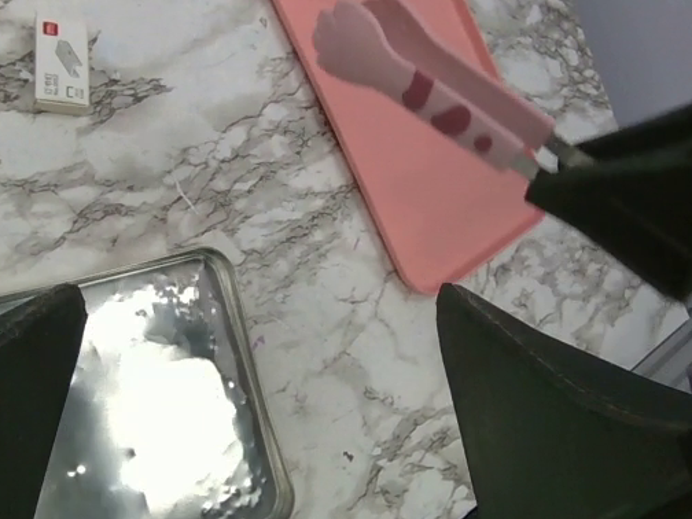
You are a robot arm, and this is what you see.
Q: Would the gripper have to move left or right to meet the pink tray at (453, 213)? Reply in plain English.
A: The pink tray at (453, 213)? right.
Q: Would the gripper have to move left or right to meet the small white staple box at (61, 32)? Reply in plain English.
A: The small white staple box? left.
Q: Still short of the small white staple box after the jaws advance 59 cm straight ahead?
A: no
Q: how far do the fingers have to go forward to get to the pink tray at (453, 213)
Reply in plain English.
A: 26.0 cm forward.
